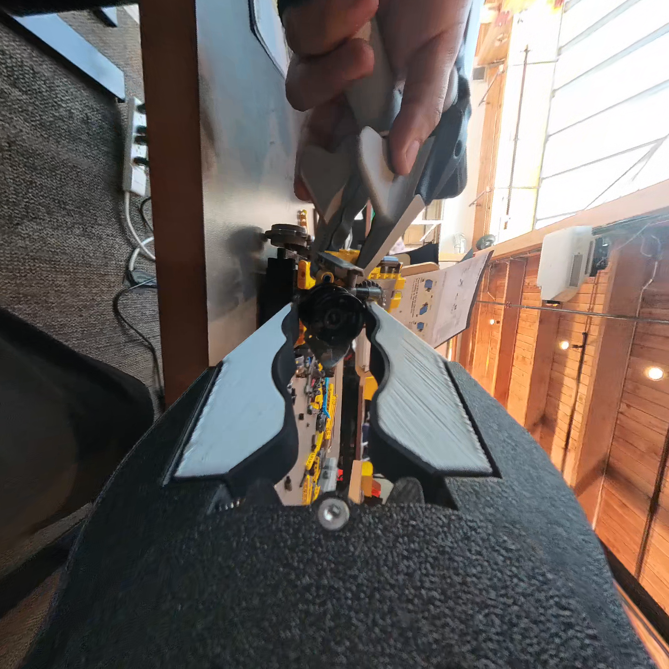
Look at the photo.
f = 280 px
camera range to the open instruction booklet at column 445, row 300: 802mm.
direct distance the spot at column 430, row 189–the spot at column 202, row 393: 167mm.
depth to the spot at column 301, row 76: 156mm.
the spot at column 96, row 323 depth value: 783mm.
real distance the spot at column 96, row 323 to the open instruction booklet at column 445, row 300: 983mm.
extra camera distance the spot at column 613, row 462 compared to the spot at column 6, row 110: 2563mm.
